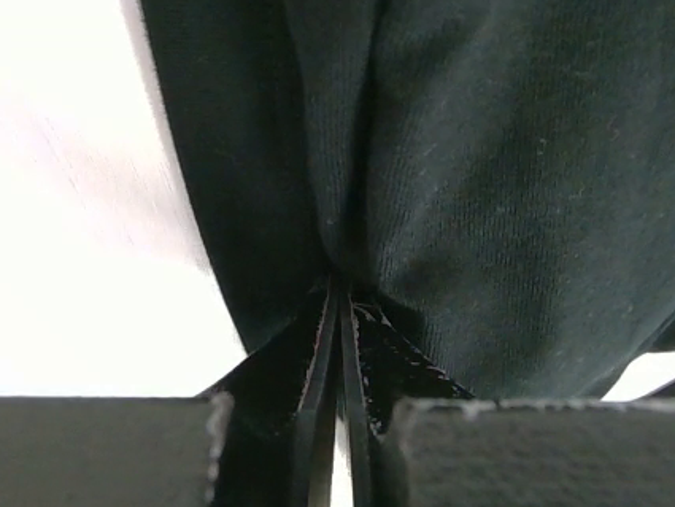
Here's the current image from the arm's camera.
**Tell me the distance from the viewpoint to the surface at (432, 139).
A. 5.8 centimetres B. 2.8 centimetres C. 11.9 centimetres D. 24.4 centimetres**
C

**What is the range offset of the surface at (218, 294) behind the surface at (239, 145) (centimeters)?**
2.6 centimetres.

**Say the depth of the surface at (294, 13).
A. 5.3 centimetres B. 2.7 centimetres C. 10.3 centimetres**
C

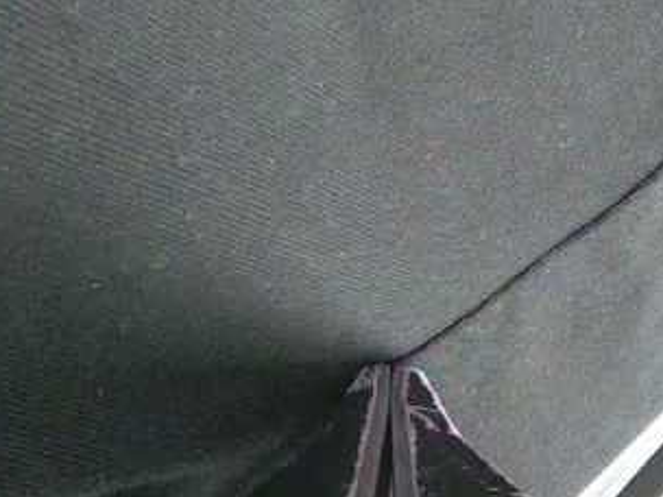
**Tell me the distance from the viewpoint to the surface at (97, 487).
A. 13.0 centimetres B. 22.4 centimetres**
A

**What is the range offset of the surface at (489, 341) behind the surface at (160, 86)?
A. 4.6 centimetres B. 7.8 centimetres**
A

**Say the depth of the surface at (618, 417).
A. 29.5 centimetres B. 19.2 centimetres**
B

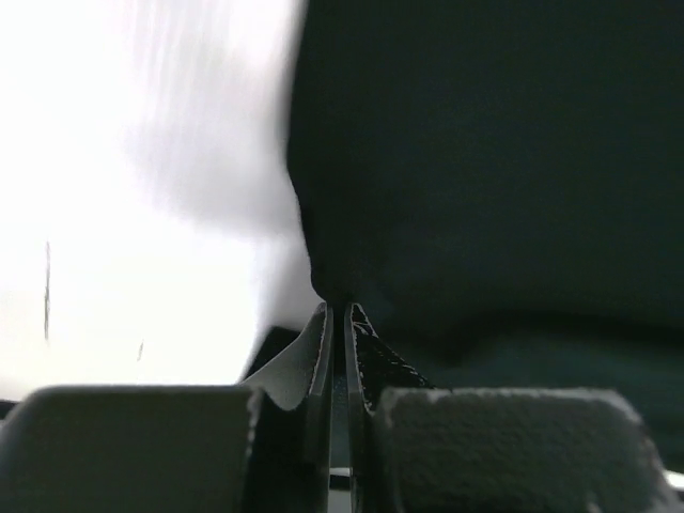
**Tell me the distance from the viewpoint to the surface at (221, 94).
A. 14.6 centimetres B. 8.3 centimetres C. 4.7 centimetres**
A

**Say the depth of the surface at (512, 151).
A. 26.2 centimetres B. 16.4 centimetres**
B

